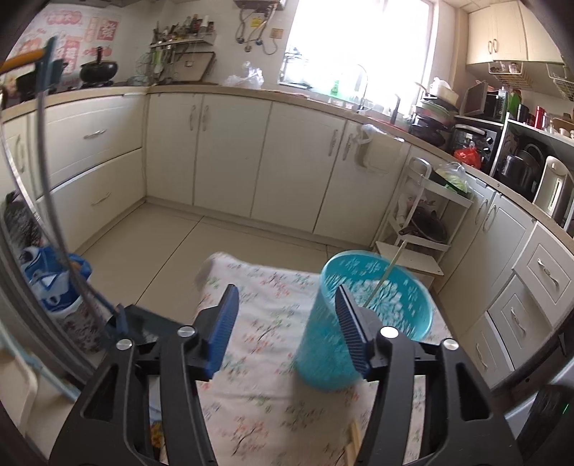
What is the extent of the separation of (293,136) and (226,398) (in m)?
1.071

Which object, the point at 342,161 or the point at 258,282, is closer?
the point at 258,282

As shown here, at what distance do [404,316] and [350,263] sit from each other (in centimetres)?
9.6

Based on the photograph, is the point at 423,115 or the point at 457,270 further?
the point at 423,115

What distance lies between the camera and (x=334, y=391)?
0.792 feet

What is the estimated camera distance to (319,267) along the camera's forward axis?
117.4 cm

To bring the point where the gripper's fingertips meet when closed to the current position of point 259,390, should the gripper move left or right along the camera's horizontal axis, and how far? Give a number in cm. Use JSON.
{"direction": "left", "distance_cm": 3.2}

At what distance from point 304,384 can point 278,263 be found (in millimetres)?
890

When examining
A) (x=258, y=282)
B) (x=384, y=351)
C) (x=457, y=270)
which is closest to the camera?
(x=384, y=351)

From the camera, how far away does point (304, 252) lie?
1262 mm

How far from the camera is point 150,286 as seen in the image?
806mm

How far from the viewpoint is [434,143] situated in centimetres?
118.1

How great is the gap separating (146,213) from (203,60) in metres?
1.175

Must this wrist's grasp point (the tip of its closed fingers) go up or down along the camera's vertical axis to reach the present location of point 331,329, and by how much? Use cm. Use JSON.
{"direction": "down", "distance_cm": 5.2}

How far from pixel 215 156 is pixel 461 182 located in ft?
4.225

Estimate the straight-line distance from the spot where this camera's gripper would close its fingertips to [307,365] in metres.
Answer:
0.163

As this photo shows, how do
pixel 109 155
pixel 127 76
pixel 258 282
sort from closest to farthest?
1. pixel 258 282
2. pixel 109 155
3. pixel 127 76

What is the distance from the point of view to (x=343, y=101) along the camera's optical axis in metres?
1.368

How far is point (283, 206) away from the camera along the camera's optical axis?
4.050 feet

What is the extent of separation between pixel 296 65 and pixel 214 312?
5.691ft

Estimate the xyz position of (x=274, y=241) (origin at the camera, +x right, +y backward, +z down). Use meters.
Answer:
(-0.066, -1.288, 0.045)

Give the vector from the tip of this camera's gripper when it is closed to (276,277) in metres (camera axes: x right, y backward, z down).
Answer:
(-0.018, -0.283, 0.049)

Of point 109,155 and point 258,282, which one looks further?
point 109,155

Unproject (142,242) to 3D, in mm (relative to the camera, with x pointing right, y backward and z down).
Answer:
(-766, -1003, 48)

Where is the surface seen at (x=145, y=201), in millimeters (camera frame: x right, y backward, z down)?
(-960, -1290, -220)

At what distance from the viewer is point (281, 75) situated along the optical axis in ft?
4.306

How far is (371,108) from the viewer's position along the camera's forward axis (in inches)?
54.02
